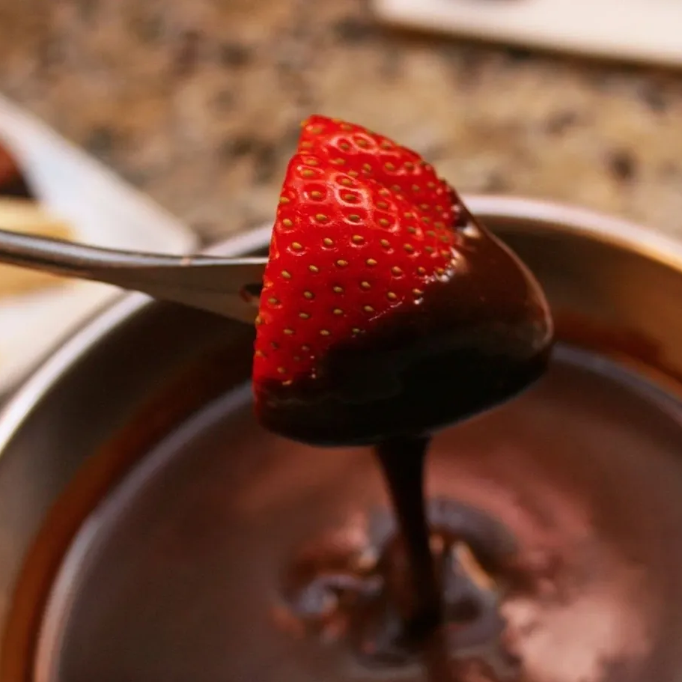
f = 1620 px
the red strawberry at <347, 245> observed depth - 170 mm
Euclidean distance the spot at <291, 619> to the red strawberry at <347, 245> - 64 mm
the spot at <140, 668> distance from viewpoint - 213 mm
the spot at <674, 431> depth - 225 mm
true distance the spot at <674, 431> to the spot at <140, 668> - 80 mm
